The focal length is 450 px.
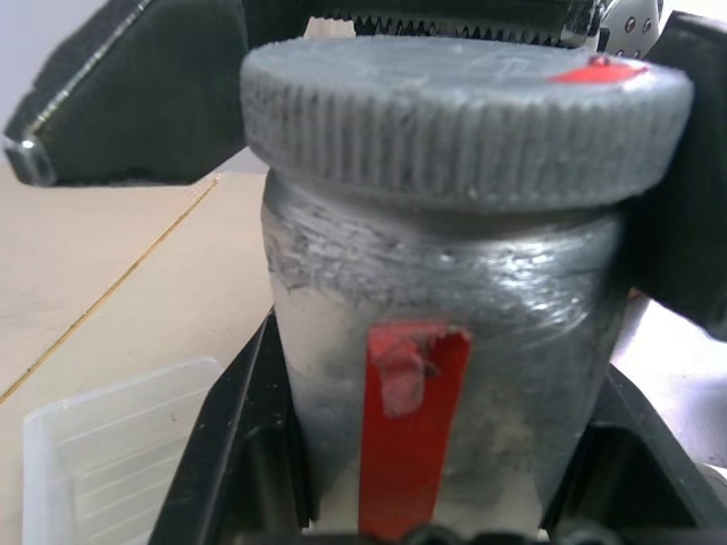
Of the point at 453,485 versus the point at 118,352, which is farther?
the point at 118,352

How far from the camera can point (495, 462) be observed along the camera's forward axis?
0.058 m

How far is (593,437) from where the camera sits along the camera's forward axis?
0.062 m

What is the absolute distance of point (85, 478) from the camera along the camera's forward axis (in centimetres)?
23.0

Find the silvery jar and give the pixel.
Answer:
(477, 308)

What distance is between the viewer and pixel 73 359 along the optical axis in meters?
0.313

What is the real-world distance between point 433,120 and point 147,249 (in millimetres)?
472

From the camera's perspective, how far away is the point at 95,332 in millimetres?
341

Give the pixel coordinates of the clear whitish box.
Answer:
(108,453)

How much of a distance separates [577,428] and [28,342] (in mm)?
388

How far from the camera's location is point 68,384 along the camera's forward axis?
11.40 inches

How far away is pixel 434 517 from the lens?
0.200ft

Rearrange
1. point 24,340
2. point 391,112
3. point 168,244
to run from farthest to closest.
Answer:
point 168,244 → point 24,340 → point 391,112

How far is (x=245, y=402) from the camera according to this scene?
6.3 cm

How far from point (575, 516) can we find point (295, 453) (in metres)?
0.042

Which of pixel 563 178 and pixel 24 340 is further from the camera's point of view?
pixel 24 340

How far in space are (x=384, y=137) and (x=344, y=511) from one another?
0.052 m

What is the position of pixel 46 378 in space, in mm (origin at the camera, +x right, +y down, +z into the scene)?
(-213, 71, 295)

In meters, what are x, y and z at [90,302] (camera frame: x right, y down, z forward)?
(-0.232, 0.025, 0.375)
